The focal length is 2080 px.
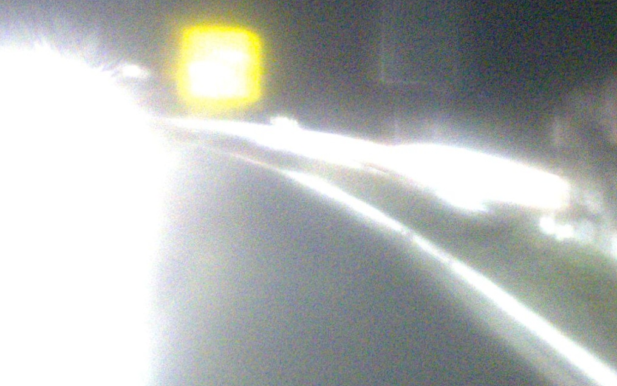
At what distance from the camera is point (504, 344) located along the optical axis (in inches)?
534

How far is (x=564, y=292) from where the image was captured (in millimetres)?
15600

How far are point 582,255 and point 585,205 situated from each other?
132 centimetres

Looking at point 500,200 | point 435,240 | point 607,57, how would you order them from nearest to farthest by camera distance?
point 435,240 → point 500,200 → point 607,57

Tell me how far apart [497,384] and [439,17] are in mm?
23846

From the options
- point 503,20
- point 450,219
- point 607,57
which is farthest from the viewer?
point 503,20

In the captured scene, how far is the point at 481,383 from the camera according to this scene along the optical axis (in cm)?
1174

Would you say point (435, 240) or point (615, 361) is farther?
point (435, 240)

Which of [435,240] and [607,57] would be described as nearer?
[435,240]

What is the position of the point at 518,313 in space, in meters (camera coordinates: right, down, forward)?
(1.53, 0.87, 15.19)

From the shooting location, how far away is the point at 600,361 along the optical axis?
12137 millimetres

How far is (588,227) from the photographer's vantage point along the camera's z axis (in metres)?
18.6

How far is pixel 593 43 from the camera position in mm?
31040

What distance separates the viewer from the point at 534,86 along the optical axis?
37707 millimetres

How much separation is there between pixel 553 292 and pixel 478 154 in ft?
75.2

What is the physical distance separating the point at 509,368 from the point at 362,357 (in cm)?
88

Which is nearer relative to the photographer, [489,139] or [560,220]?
[560,220]

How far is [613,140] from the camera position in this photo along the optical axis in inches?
695

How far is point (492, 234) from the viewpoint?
22770 mm

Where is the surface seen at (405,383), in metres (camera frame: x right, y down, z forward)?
(0.55, 1.07, 11.80)

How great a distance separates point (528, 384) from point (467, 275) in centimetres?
682

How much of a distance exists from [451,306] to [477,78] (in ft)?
63.7

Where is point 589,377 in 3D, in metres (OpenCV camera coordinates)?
(1.56, 1.02, 11.61)
